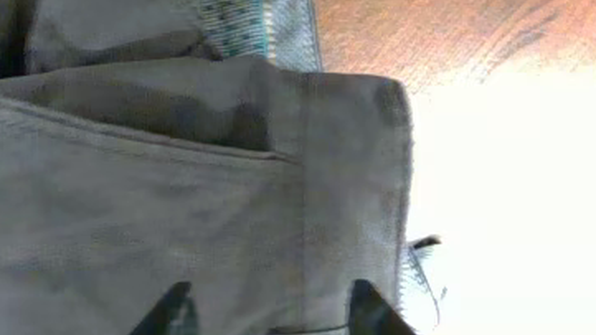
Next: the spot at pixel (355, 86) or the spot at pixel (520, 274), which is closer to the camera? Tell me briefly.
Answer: That's the spot at pixel (355, 86).
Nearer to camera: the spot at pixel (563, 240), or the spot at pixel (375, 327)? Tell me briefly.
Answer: The spot at pixel (375, 327), by the look of it.
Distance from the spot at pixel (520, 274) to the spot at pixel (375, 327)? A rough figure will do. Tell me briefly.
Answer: Just about 27 centimeters.
